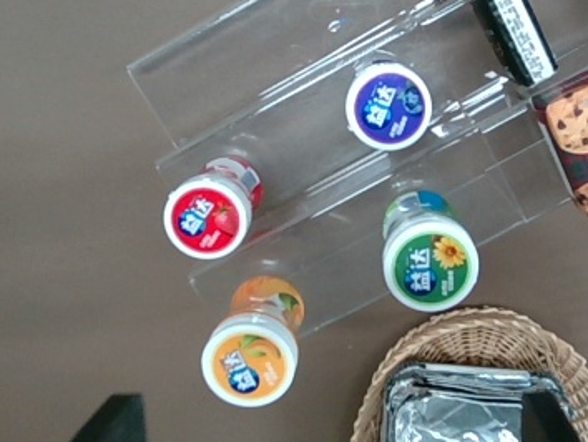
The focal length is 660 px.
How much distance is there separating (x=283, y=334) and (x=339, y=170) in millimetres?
209

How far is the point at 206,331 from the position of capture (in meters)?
0.636

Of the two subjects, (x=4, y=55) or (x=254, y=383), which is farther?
(x=4, y=55)

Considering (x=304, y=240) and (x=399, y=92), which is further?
(x=304, y=240)

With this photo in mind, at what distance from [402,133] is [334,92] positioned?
7.36 inches

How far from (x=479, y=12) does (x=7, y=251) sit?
1.522ft

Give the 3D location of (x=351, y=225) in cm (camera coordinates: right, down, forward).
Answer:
(5.1, 0.3, 58.5)

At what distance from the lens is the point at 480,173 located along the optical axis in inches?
21.49

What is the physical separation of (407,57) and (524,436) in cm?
45.6

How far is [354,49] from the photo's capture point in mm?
546

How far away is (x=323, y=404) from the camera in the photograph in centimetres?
64.9

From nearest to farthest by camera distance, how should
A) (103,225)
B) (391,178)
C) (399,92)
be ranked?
(399,92), (391,178), (103,225)

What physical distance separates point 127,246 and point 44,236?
73 millimetres

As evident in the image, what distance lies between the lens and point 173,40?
0.563 metres

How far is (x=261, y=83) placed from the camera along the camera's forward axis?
564 mm

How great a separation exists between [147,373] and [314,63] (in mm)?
332

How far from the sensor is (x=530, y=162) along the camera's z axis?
53.9cm

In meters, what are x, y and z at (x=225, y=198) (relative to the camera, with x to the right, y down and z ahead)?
(-0.043, -0.014, 0.422)

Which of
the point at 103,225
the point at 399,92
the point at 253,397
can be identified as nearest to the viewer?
the point at 399,92

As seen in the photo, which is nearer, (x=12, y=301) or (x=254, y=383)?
(x=254, y=383)

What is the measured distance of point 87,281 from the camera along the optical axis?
2.095 ft

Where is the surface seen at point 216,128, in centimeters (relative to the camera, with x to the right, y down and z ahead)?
(-6.6, -8.0, 57.7)

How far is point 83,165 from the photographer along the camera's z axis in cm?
60.6
